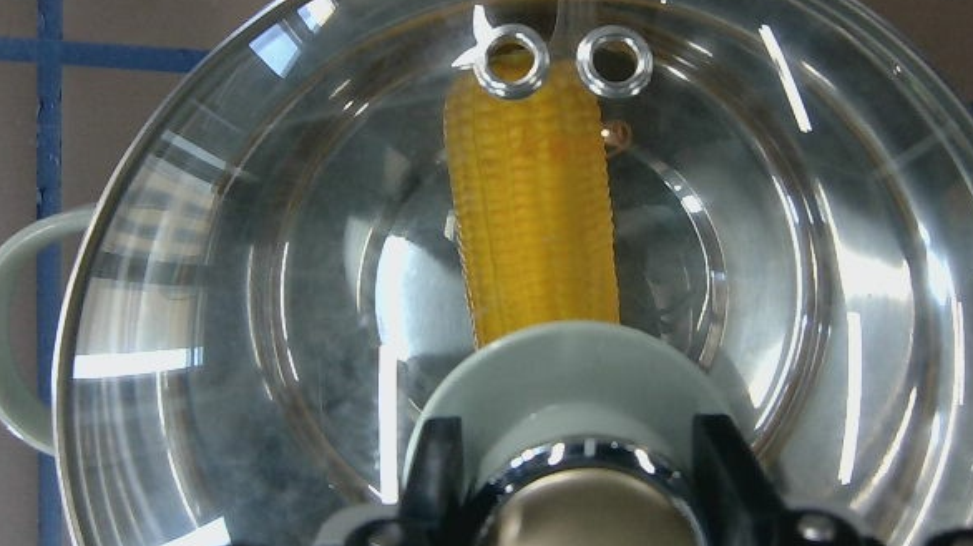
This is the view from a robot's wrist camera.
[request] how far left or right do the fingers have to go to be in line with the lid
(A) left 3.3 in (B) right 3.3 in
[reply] B
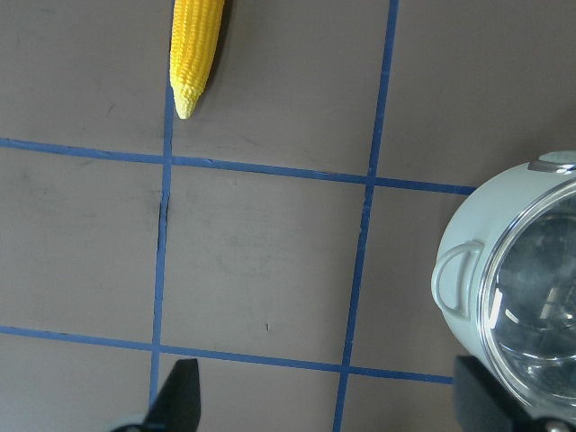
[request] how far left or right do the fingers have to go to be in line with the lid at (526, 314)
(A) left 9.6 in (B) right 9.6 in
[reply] B
